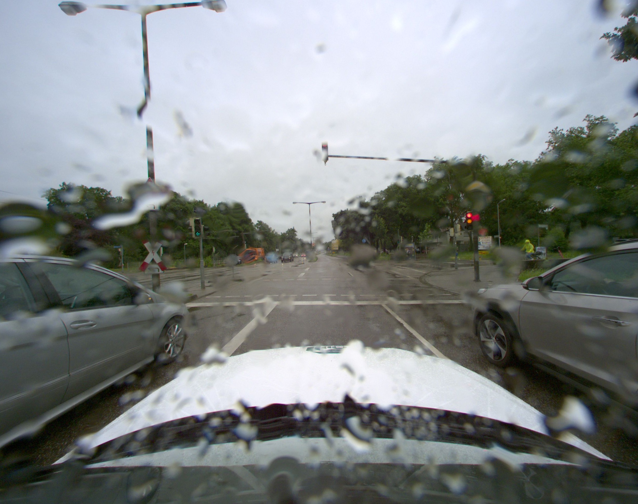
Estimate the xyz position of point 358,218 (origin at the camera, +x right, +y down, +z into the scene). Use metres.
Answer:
(7.37, -6.32, 46.42)

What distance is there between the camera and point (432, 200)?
4174 centimetres

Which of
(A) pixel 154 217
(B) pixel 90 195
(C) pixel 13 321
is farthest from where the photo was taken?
(B) pixel 90 195

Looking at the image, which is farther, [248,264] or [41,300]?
[248,264]

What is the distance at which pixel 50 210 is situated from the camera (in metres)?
57.6

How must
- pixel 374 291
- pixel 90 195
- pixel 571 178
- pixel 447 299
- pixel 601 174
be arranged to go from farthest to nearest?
pixel 90 195 > pixel 571 178 > pixel 601 174 > pixel 374 291 > pixel 447 299

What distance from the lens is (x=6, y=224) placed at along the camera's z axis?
5090 cm

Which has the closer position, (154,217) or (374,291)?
(374,291)

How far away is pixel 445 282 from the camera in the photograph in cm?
1161

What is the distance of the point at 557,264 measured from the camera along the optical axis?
259cm

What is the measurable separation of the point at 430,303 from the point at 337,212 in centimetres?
6166

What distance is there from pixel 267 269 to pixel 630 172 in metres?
51.5

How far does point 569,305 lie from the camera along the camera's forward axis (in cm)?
225

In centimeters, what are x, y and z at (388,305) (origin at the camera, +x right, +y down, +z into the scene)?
(199, 149, 702)

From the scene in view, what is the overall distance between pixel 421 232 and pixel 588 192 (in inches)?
939

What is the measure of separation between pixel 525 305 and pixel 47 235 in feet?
204

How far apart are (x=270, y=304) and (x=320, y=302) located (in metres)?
1.48

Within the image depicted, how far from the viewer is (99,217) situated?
2411 inches

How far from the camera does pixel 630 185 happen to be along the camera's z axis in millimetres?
33638

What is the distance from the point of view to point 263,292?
9.76 m

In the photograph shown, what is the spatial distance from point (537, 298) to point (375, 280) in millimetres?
10361

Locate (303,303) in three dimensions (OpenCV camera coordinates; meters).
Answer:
(-0.46, 1.55, 7.60)

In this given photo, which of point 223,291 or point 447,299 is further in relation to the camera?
point 223,291
